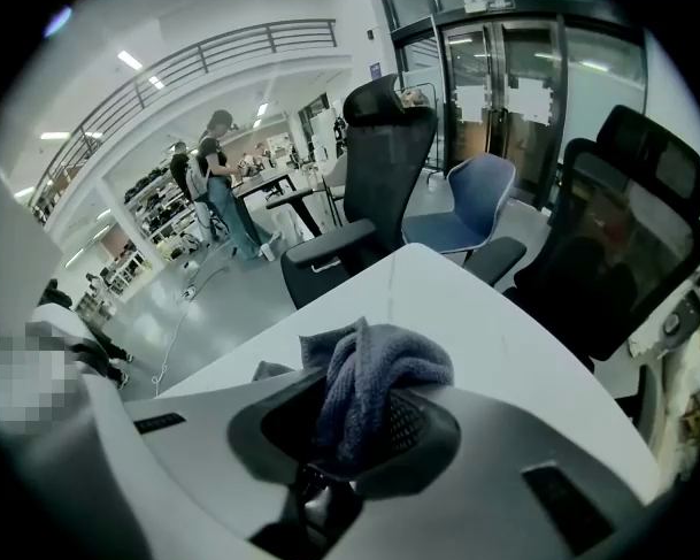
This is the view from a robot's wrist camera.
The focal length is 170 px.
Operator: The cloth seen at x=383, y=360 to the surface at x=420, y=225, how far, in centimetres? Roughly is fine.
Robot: about 100 centimetres
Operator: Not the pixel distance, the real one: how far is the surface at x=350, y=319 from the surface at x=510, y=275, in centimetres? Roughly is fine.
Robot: about 143 centimetres
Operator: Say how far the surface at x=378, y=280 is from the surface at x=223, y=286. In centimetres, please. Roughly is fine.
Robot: about 205 centimetres
